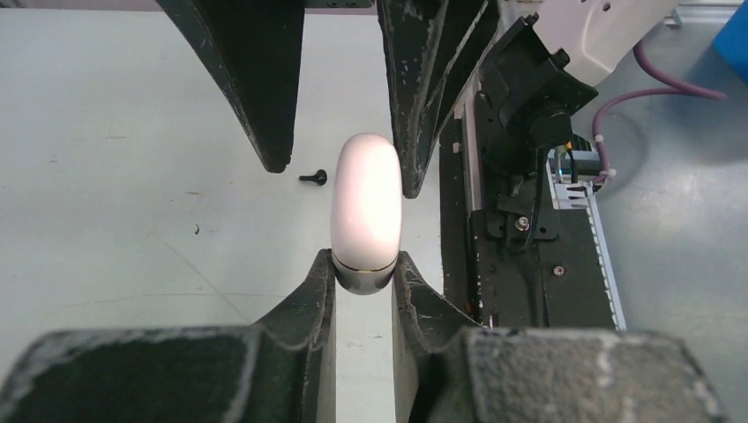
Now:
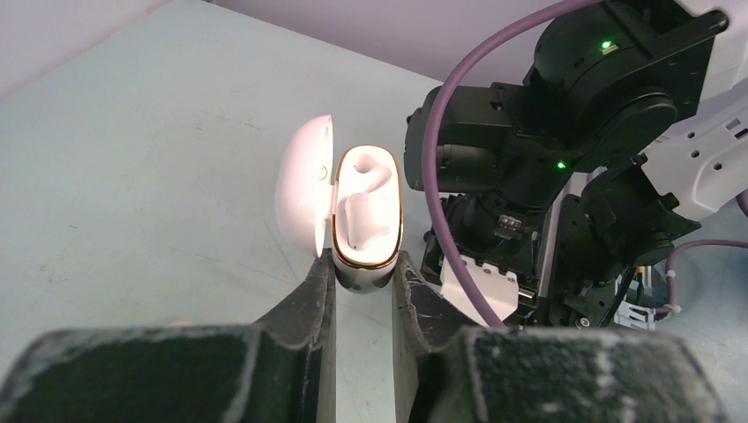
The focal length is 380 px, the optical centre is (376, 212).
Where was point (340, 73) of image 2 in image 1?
hidden
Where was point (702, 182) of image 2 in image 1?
[591, 29]
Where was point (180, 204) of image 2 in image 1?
[59, 251]
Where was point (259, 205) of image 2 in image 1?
[150, 221]
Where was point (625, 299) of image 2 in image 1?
[561, 180]
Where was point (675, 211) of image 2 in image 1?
[566, 69]
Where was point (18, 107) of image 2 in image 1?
out of view
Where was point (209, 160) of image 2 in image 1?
[78, 191]
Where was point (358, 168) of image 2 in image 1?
moved
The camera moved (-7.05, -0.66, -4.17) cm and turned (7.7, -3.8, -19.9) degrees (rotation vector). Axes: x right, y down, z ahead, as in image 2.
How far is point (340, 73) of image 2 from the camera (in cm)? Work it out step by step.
In image 1: hidden, so can't triangulate
Depth by eye ≈ 62.5 cm
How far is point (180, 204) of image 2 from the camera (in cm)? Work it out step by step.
In image 1: (59, 251)
Lens distortion: small
Corrected for the turn = (59, 251) rotated by (-7.7, 3.8, 19.9) degrees = (95, 197)
Disparity in x = 95 - 180 = -85 px
Pixels from centre = 95 - 376 = -281 px
Depth = (focal length * move right - pixels from centre * move ahead) / disparity = (380 * (-7.05) - (-281) * (-4.17)) / (-85) = (-2679 - 1171.77) / (-85) = -3850.77 / (-85) = 45.3 cm
